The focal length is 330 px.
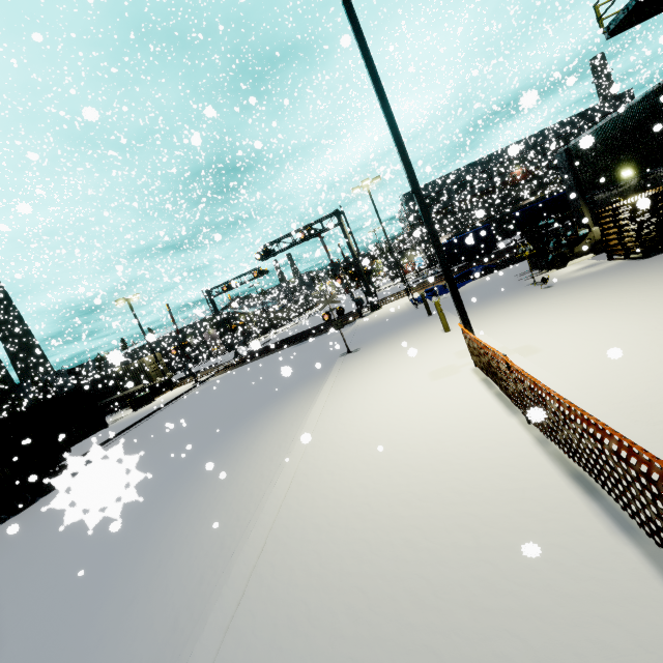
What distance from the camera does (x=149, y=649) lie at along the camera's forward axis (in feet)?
13.3

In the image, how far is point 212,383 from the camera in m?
27.3

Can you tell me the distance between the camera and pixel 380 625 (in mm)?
2943

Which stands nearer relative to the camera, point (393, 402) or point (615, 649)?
point (615, 649)

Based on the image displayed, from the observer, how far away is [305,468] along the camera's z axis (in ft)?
20.7

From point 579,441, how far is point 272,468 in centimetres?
603

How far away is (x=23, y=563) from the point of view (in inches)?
320

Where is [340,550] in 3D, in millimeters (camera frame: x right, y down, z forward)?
(105, 2623, 3969)

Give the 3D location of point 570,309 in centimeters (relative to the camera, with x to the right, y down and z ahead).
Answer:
(674, -63, 935)

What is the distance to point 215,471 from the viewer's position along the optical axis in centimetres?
872

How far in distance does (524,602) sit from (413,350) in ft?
10.4

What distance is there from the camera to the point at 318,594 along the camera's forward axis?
3.52 m

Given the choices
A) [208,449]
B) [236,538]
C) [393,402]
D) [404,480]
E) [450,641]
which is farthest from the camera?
[208,449]

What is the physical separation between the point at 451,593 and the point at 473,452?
2118 millimetres

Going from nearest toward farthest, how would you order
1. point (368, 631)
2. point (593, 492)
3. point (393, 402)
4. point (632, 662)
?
point (632, 662)
point (368, 631)
point (593, 492)
point (393, 402)

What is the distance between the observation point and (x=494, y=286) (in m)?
17.4

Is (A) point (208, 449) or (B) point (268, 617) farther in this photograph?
(A) point (208, 449)

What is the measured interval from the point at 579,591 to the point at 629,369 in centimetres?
431

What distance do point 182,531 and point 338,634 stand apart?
4.68 metres

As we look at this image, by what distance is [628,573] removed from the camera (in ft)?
8.42

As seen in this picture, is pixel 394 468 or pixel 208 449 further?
pixel 208 449

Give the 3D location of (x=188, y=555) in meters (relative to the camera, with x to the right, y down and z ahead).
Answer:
(-2.44, 3.81, 5.64)

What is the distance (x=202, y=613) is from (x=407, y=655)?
2866mm
